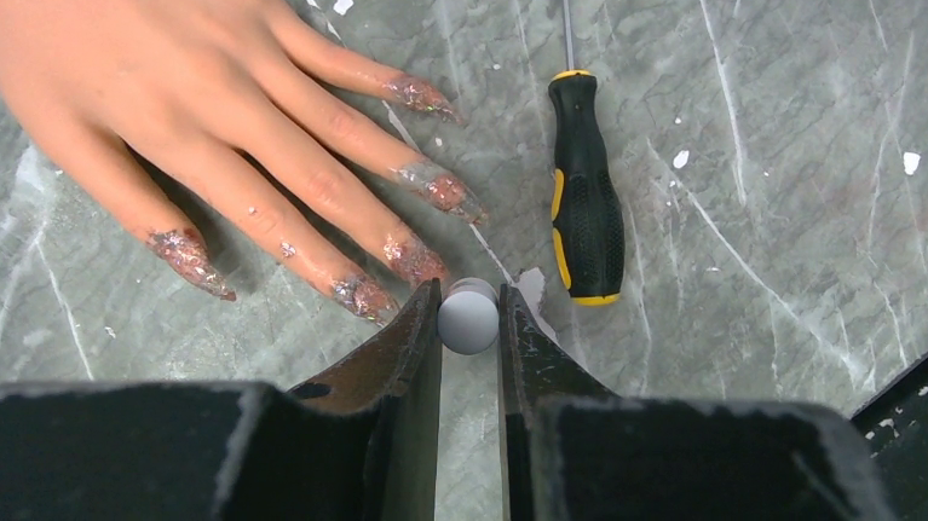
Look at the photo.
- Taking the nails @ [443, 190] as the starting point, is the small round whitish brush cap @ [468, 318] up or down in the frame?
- down
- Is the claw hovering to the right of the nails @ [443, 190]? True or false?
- true
